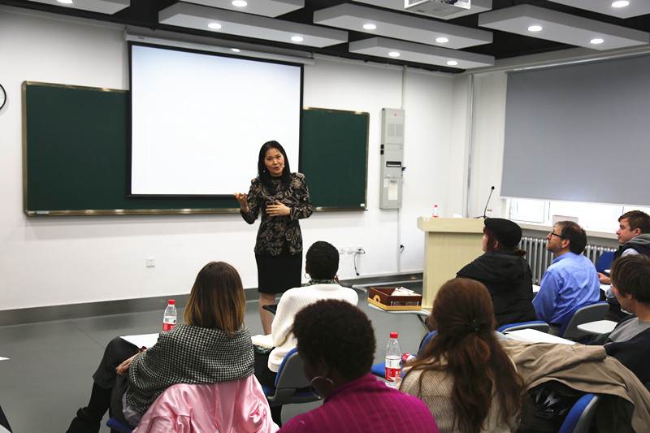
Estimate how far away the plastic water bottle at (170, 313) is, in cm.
318.0
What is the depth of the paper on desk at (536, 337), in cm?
302.5
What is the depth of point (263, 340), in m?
3.236
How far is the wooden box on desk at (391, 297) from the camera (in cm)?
365.0
